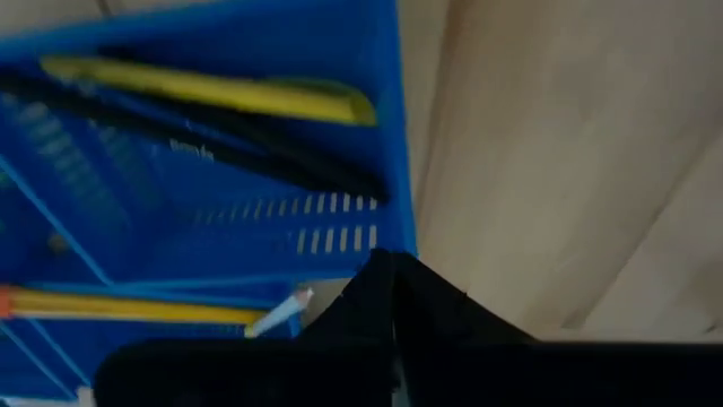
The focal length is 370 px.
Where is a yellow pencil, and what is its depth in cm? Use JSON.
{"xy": [215, 93], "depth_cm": 15.1}
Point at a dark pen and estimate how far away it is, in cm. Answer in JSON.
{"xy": [226, 141], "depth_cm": 17.7}
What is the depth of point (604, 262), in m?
0.24
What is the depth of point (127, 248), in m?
0.18
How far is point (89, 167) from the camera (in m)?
0.17
